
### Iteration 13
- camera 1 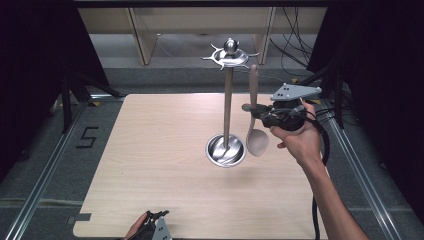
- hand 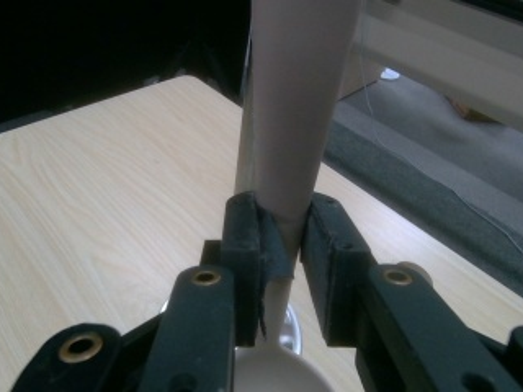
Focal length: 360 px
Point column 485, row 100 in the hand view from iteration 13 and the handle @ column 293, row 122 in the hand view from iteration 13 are 1.399 metres apart.
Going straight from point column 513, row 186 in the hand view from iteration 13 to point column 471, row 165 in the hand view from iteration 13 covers 0.174 metres.

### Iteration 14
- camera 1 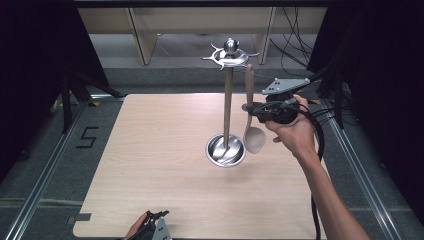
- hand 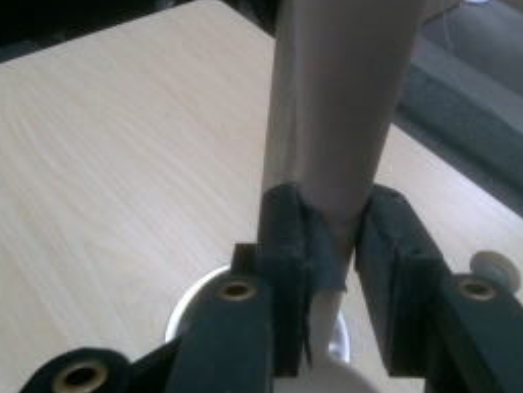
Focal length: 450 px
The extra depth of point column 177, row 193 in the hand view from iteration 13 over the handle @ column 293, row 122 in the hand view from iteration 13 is 0.392 metres.
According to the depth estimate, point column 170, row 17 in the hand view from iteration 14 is 0.597 metres from the camera.
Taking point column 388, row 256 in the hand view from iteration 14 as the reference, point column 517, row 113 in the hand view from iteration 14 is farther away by 1.299 metres.
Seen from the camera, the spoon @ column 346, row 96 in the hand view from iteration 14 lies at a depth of 0.070 metres.
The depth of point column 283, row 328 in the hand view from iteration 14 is 0.077 metres.
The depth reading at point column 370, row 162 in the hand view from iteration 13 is 1.443 metres.
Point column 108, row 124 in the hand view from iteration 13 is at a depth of 0.539 metres.
